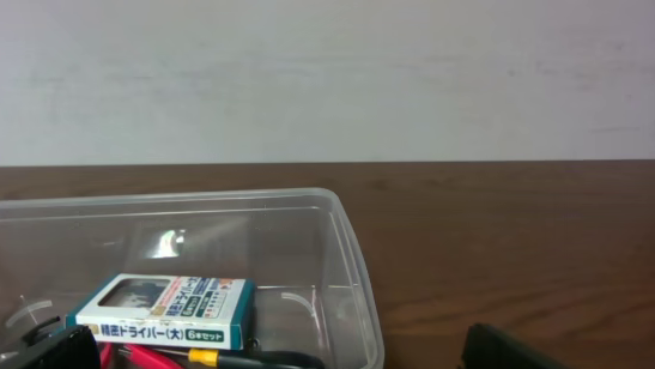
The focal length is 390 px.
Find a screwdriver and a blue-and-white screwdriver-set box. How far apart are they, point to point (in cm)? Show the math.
Screwdriver: pixel (272, 363), depth ≈ 27.5 cm
Blue-and-white screwdriver-set box: pixel (161, 310), depth ≈ 29.4 cm
Difference in the image plane ≈ 9.0 cm
Depth difference = 29.4 - 27.5 = 1.9 cm
Straight-line distance = sqrt(difference in the image plane^2 + depth difference^2) = sqrt(9.0^2 + 1.9^2) = 9.2 cm
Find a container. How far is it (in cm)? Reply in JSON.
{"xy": [8, 262], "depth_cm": 34.5}
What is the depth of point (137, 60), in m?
0.56
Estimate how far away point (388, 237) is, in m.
0.43
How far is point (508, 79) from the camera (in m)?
0.54
